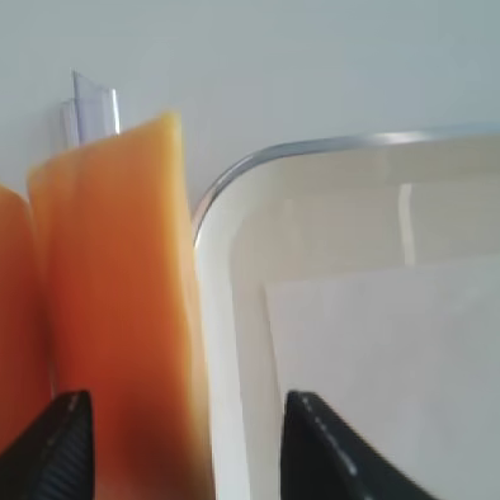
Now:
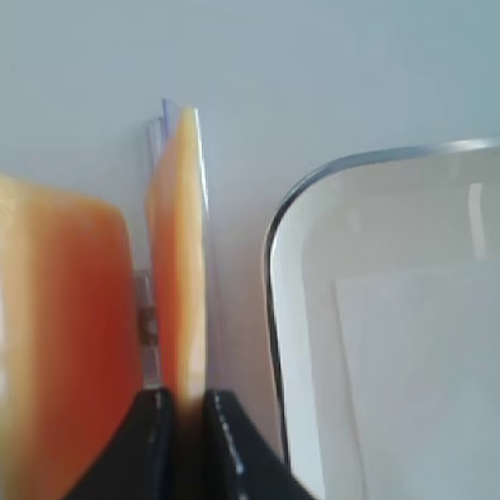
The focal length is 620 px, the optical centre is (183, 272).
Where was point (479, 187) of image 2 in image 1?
[409, 186]
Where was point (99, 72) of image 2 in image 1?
[6, 49]
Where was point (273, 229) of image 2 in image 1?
[199, 223]
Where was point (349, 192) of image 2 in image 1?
[278, 186]
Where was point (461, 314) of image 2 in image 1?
[393, 318]
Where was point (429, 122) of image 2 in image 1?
[360, 114]
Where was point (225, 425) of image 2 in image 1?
on the gripper
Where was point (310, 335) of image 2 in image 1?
[236, 342]
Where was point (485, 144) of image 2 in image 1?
[418, 136]
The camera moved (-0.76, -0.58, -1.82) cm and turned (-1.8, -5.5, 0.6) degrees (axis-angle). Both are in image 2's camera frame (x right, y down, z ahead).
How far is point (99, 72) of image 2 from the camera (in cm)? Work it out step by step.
Match in image 1: (6, 49)
Lens distortion: small
Without the rotation = (6, 49) rotated by (1.8, 5.5, -0.6) degrees = (65, 34)
Disparity in y = 34 - 72 = -38 px
Pixels from centre = 34 - 272 = -238 px
Depth = (focal length * move down - pixels from centre * move ahead) / disparity = (620 * (-0.58) - (-238) * (-1.82)) / (-38) = (-359.6 - 433.16) / (-38) = -792.76 / (-38) = 20.9 cm
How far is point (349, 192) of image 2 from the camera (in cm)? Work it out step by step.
Match in image 1: (278, 186)
Lens distortion: small
Without the rotation = (278, 186) rotated by (1.8, 5.5, -0.6) degrees = (340, 163)
Disparity in y = 163 - 192 = -29 px
Pixels from centre = 163 - 272 = -109 px
Depth = (focal length * move down - pixels from centre * move ahead) / disparity = (620 * (-0.58) - (-109) * (-1.82)) / (-29) = (-359.6 - 198.38) / (-29) = -557.98 / (-29) = 19.2 cm
